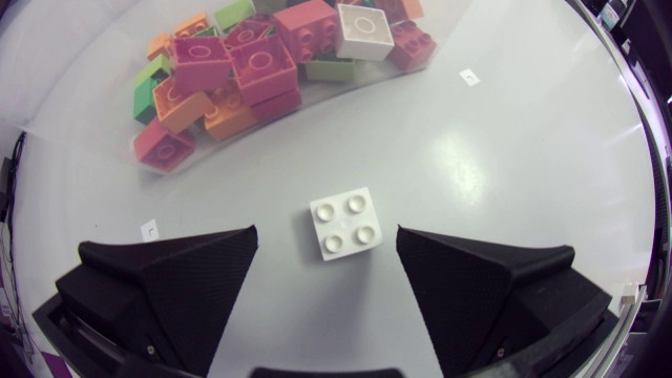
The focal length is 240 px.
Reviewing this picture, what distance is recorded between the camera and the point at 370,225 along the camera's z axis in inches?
4.46

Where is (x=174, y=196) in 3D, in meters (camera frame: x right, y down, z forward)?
(-0.108, 0.018, 0.145)

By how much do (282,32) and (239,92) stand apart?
40mm

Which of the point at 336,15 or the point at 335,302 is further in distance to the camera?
the point at 335,302

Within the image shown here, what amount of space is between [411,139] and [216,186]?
0.432 feet

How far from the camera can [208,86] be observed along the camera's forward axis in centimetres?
9.1

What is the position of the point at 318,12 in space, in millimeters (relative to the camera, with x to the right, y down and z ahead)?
(-3, -62, 78)

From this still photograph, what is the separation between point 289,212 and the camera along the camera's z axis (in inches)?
5.46

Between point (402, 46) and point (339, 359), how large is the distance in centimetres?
19.3

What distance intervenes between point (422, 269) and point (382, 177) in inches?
2.79

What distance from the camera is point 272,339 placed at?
11.6cm

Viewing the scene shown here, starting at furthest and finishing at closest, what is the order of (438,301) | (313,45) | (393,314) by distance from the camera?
1. (393,314)
2. (313,45)
3. (438,301)

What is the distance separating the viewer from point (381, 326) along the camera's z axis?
11.7 cm

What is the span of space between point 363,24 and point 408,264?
0.11 m

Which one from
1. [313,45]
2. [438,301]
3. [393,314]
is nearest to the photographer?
[438,301]

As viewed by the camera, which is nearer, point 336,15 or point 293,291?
point 336,15

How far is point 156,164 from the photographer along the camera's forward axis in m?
0.12

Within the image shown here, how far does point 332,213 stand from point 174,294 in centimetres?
8.3

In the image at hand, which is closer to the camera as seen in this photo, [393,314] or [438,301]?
[438,301]

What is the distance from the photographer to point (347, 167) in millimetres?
145

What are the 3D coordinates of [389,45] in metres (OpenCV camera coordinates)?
(0.036, -0.071, 0.119)

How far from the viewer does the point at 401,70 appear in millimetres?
155

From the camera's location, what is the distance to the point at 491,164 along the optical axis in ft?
0.46
